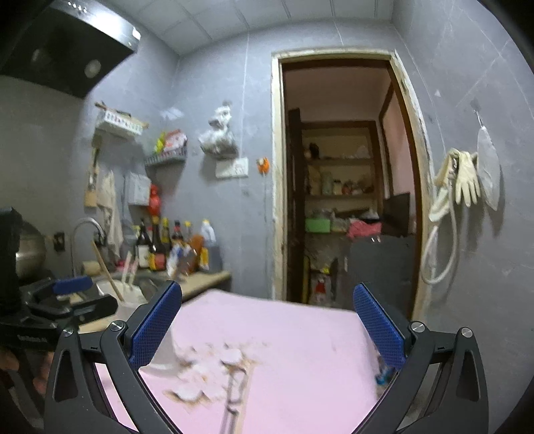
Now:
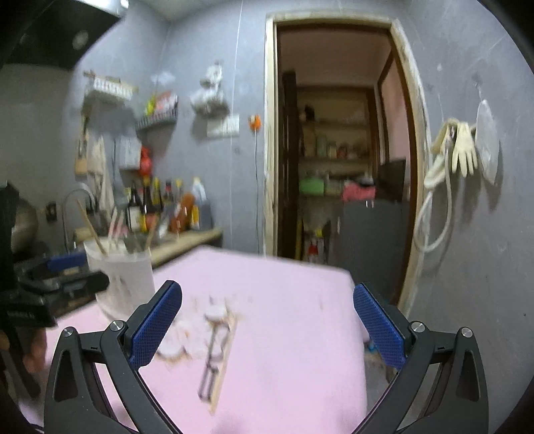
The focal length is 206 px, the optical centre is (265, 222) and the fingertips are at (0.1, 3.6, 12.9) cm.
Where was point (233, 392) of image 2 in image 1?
[253, 431]
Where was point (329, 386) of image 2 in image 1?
[344, 421]
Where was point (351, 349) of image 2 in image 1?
[364, 387]
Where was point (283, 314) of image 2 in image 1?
[298, 358]
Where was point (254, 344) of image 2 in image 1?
[272, 387]
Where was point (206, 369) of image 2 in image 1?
[226, 411]
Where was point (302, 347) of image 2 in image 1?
[318, 388]
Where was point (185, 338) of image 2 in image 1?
[202, 382]
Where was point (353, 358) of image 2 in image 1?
[367, 395]
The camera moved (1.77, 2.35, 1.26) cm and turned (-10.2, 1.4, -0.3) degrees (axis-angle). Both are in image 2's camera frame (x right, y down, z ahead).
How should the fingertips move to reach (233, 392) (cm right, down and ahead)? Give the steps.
Match in image 1: (253, 431)
Lens distortion: too large to triangulate
Depth by eye ≈ 17.1 cm
Right of the camera ≈ -3.6 cm
Down from the camera ≈ 19.0 cm
Offset = (right, down, depth) - fingertips = (-3.6, 19.0, 17.1) - (0.1, 3.6, 12.9) = (-3.7, 15.4, 4.2) cm
If I closed now, would that point be between the fingertips? no
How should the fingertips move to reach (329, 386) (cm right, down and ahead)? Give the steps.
Match in image 1: (344, 421)
Lens distortion: too large to triangulate
Depth by eye ≈ 17.3 cm
Right of the camera ≈ 7.4 cm
Down from the camera ≈ 18.9 cm
Offset = (right, down, depth) - fingertips = (7.4, 18.9, 17.3) - (0.1, 3.6, 12.9) = (7.3, 15.3, 4.4) cm
If I closed now, would that point be between the fingertips? no
